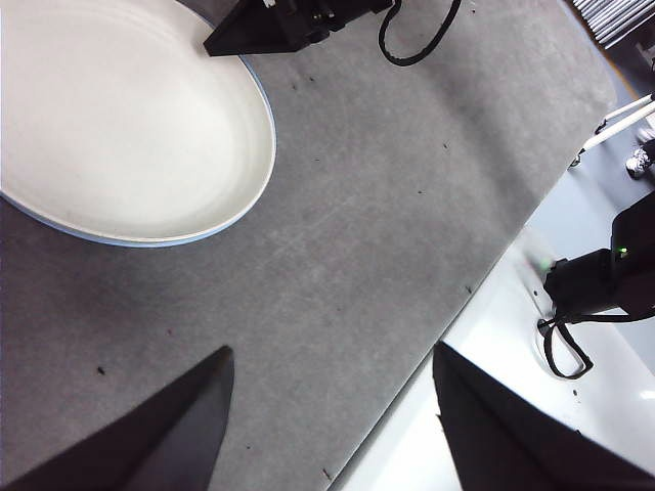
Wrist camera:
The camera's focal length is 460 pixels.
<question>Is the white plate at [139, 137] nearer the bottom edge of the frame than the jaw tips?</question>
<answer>No.</answer>
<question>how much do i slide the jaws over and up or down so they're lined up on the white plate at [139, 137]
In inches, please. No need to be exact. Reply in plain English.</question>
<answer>Shift it 5 inches to the left and 1 inch up.</answer>
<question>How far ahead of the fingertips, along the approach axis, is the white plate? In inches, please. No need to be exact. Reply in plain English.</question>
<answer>8 inches along the approach axis.</answer>
